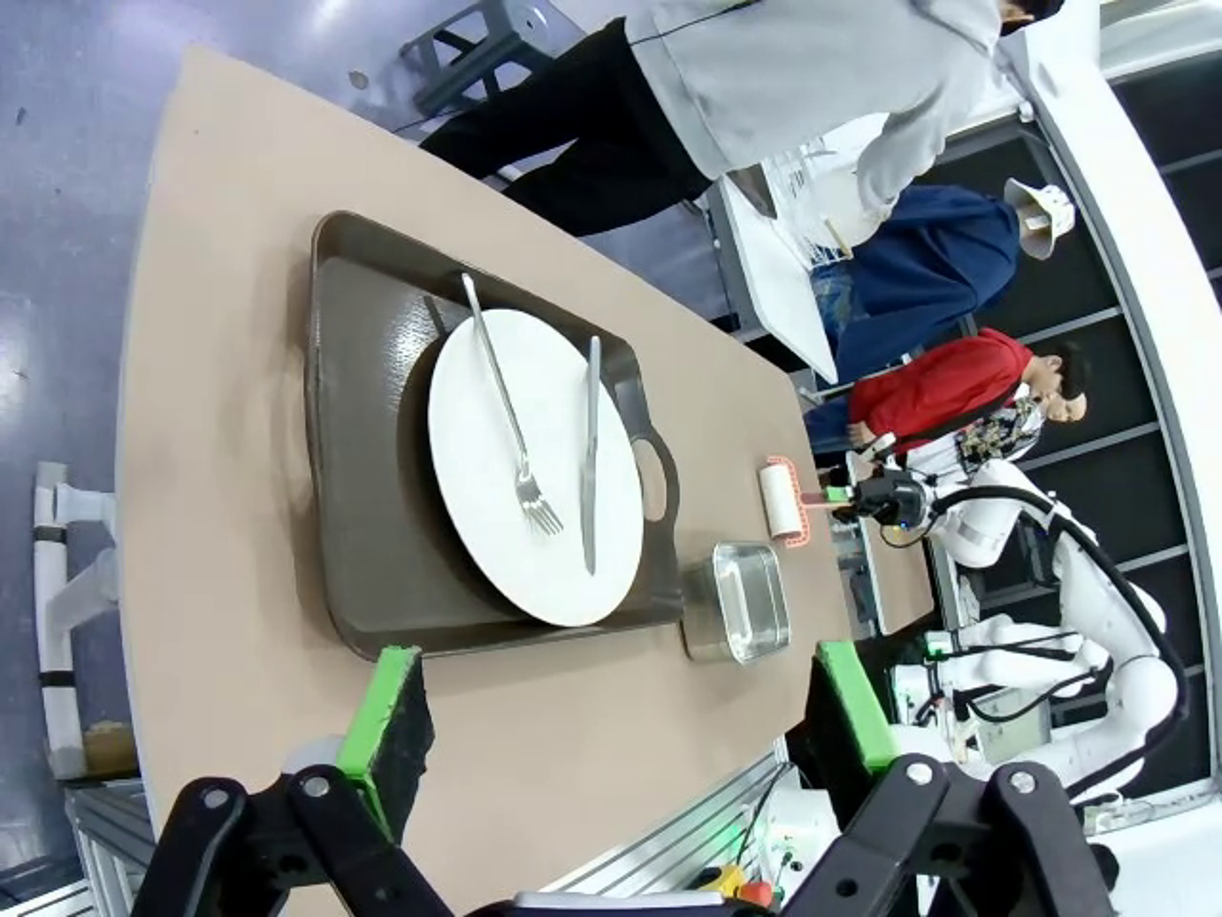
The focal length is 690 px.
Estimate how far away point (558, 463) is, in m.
0.56
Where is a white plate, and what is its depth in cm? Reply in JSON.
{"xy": [537, 568], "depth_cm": 50.7}
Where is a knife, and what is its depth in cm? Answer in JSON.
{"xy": [596, 344], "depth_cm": 62.7}
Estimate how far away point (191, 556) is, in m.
0.30
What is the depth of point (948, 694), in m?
2.02
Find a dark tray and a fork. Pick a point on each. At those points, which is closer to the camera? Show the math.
Dark tray: pixel (405, 583), depth ≈ 41.3 cm
Fork: pixel (537, 507), depth ≈ 52.1 cm
Depths: 41.3 < 52.1
Closer to the camera: dark tray
